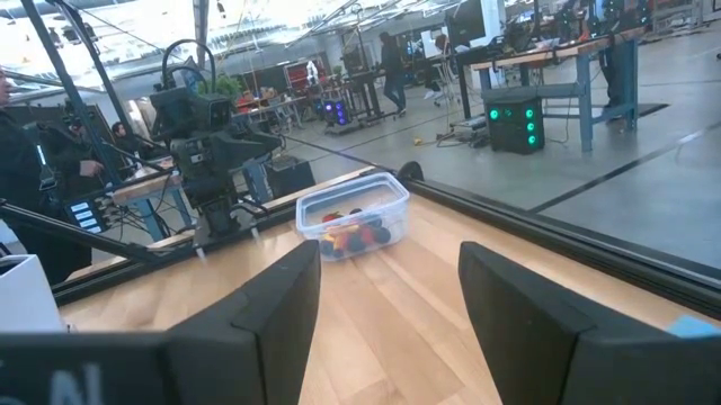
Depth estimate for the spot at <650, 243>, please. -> 1760 mm
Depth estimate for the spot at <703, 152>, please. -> 2505 mm
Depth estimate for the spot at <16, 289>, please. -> 417 mm
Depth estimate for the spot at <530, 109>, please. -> 3279 mm
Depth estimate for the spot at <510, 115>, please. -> 3438 mm
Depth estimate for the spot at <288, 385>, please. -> 77 mm
